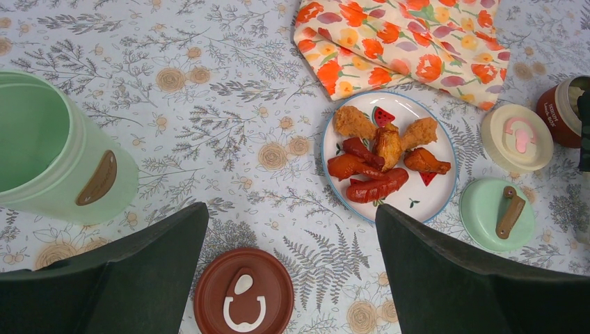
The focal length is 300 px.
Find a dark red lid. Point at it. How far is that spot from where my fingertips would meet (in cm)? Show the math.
Where the fingertips would meet: at (292, 208), depth ≈ 14.9 cm
Dark red lid: at (250, 309), depth ≈ 33.7 cm
Forward = object depth - fingertip depth = 33.7 - 14.9 = 18.8 cm
Right of the fingertips ≈ -5.0 cm
Down from the fingertips ≈ 13.9 cm
Distance = √(forward² + right² + down²) = √(18.8² + (-5.0)² + 13.9²) = 23.9 cm
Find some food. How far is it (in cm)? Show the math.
Pixel: (355, 125)
Edge pixels: (335, 119), (374, 124)
Span in the image = √((374 - 335)² + (124 - 119)²) = 39 px
True span ≈ 5.6 cm
Depth = focal length · true span / span in the image = 300 · 5.6 / 39 = 43.1 cm
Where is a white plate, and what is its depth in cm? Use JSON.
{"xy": [428, 197], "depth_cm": 42.7}
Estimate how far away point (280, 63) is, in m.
0.46
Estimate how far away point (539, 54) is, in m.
0.57
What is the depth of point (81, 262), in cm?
7.5
